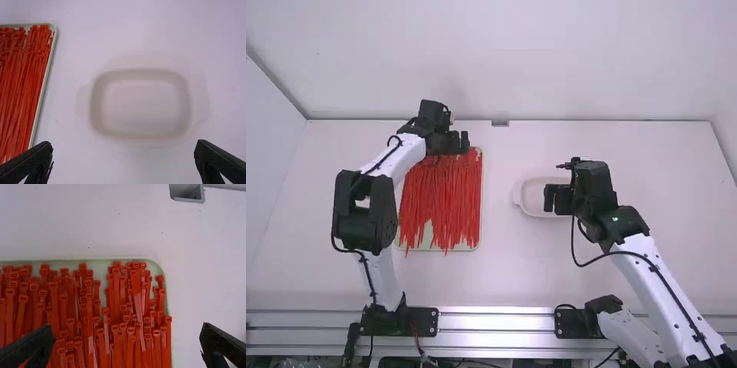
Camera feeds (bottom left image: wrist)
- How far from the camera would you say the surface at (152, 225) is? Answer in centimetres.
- 23.3 cm
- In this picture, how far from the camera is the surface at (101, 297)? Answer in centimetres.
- 19.9 cm
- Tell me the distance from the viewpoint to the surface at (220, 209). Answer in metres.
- 0.268 m
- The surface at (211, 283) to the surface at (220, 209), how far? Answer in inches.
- 5.4 in
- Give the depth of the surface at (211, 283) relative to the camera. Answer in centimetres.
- 24.7 cm
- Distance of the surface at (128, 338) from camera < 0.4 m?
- yes
